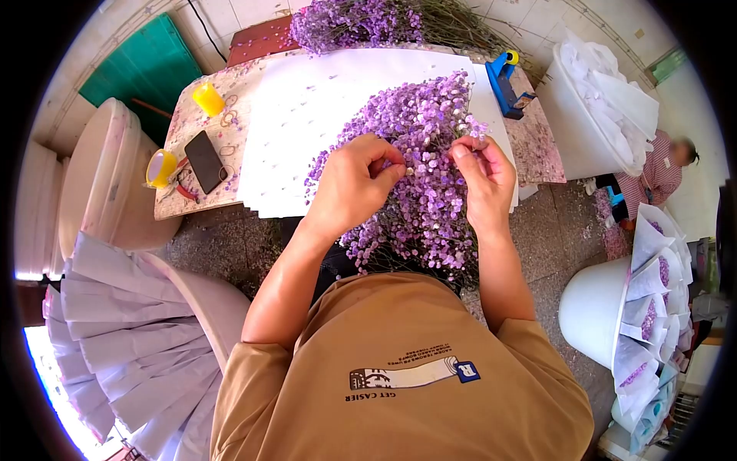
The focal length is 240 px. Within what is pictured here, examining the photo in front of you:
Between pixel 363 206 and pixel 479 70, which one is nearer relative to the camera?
pixel 363 206

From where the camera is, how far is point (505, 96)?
19.93 inches

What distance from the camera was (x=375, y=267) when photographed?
1.289 ft

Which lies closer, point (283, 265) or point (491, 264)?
point (283, 265)

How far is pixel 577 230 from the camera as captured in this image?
1305 millimetres

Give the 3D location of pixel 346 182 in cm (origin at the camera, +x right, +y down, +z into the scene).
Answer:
(-3.0, -5.6, 22.8)

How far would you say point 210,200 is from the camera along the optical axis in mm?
456

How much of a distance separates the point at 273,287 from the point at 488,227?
275mm

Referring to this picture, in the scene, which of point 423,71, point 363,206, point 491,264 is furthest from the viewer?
point 423,71

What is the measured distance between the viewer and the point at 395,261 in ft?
1.325

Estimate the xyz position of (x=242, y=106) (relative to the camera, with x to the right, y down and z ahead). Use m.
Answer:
(-0.358, -0.354, 0.484)

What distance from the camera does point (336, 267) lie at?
414mm

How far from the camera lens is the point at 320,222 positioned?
0.241 metres

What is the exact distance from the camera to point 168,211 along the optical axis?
1.473 ft

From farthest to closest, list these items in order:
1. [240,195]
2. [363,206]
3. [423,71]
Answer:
[423,71] > [240,195] > [363,206]

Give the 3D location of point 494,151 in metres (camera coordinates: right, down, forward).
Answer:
(0.139, -0.104, 0.240)

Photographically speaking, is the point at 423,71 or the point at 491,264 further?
the point at 423,71

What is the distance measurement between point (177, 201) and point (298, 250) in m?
0.493

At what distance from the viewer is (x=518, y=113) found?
509 mm

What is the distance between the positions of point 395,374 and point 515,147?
24.06 inches

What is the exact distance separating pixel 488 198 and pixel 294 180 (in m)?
0.376

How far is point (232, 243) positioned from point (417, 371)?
3.777ft

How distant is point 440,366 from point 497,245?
0.169 meters
